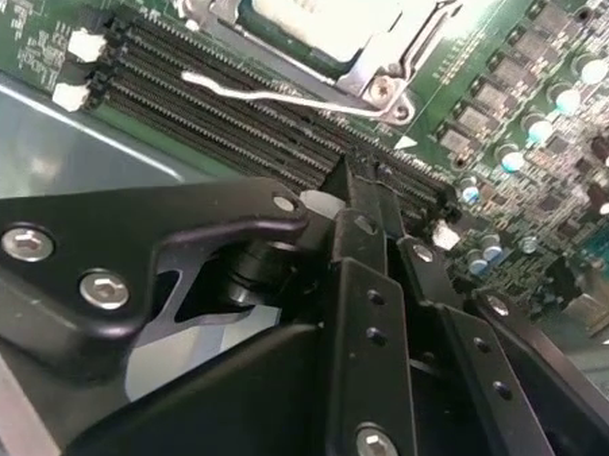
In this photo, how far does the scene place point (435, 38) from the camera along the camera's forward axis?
0.176 meters

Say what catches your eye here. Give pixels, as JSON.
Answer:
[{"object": "springy wire locking lever", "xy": [300, 100]}]

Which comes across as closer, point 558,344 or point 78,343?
point 78,343

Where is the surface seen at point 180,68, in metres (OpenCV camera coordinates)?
(-0.044, -0.057, 0.192)

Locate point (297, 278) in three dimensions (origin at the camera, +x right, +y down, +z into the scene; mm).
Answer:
(-1, 11, 112)

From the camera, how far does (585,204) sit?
215 millimetres

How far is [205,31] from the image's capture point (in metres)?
0.185

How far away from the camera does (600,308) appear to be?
0.214 metres

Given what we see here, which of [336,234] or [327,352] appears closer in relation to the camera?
[327,352]

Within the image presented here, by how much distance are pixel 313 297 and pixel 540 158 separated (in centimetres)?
14.3

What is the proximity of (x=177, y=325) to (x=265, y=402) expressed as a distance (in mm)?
34

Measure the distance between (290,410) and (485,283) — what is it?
0.192 meters

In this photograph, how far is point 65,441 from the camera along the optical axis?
0.062 metres

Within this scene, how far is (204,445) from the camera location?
0.062 metres

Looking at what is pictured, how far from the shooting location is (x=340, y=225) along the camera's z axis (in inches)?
4.54

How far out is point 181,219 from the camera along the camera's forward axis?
0.091 metres

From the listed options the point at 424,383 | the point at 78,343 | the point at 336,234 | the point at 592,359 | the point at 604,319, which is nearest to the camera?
the point at 78,343

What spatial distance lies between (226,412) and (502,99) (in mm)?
157
